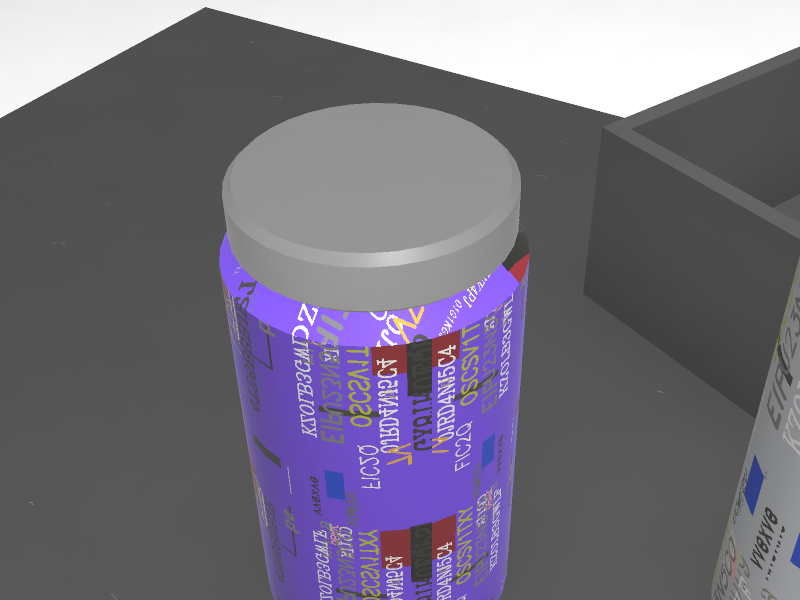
How far back from the lens is the jar at x=378, y=349 (centimetres)? No need to be exact.
=> Approximately 21 centimeters
Estimate the distance between the camera and the spot at x=334, y=300. Give it in centimetres. No need to be exact.
=> Approximately 21 centimeters
Depth-wise, which is further back, the spot at x=163, y=556 or the spot at x=589, y=292?
=> The spot at x=589, y=292
Pick the farther one: the spot at x=103, y=7 or the spot at x=291, y=129.
=> The spot at x=103, y=7
Now determine: the spot at x=164, y=511 or the spot at x=355, y=157, which is farther from the camera?
=> The spot at x=164, y=511
